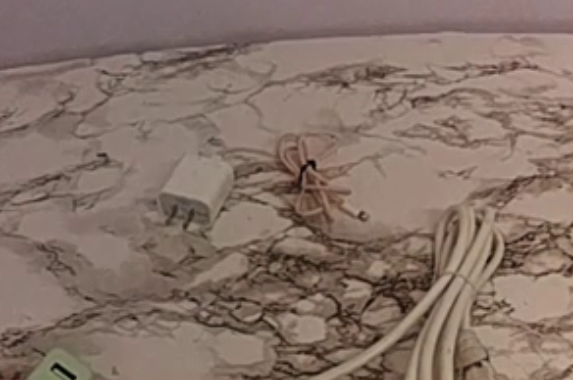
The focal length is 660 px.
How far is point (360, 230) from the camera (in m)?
0.468
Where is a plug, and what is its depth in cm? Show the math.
Pixel: (195, 192)
Edges: (182, 217), (211, 159)
Apparent span = sqrt((211 - 182)^2 + (217 - 159)^2) = 65 px
Real span ≈ 4.7 cm
Depth = focal length * real span / apparent span = 660 * 4.7 / 65 = 47.7 cm
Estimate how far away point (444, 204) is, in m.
0.490
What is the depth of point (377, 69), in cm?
61.0
